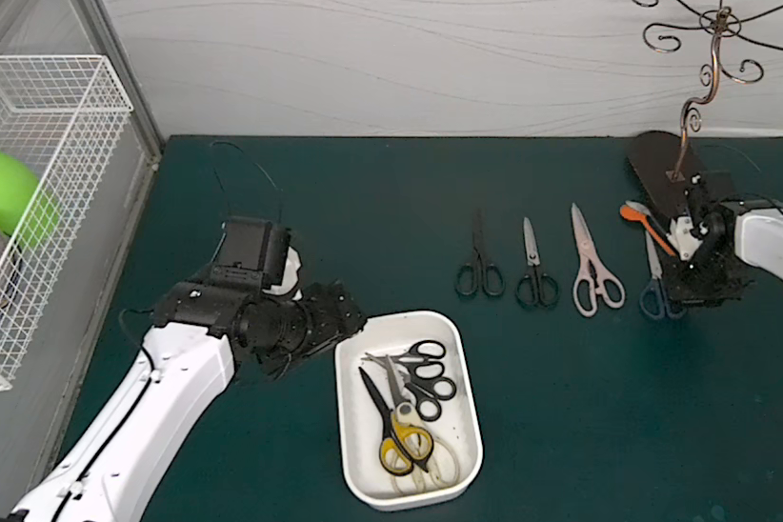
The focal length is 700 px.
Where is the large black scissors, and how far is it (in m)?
(483, 275), 1.061 m
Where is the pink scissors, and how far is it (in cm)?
(596, 285), 104.5 cm
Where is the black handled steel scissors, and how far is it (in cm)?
(538, 288), 103.3 cm
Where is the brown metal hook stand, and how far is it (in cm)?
(671, 168), 116.2 cm
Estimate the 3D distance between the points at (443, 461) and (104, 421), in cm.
48.8
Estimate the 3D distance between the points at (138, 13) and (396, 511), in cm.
81.3
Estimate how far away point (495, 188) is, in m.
1.19
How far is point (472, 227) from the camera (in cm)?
113.3
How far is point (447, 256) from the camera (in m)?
1.08
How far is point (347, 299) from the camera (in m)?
0.76
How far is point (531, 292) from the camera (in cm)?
104.0
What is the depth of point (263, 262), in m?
0.67
